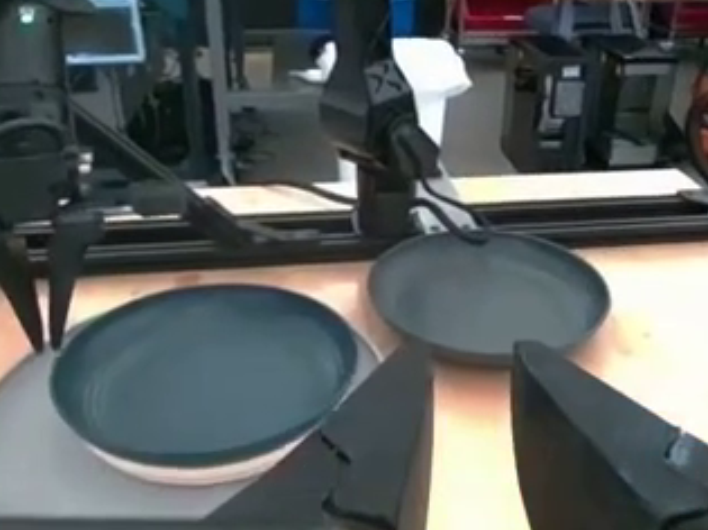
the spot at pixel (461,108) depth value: 331.3 centimeters
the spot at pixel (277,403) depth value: 46.2 centimeters
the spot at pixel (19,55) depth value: 39.9 centimeters
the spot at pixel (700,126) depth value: 260.2 centimeters
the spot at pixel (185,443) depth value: 43.3 centimeters
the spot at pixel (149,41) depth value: 229.0 centimeters
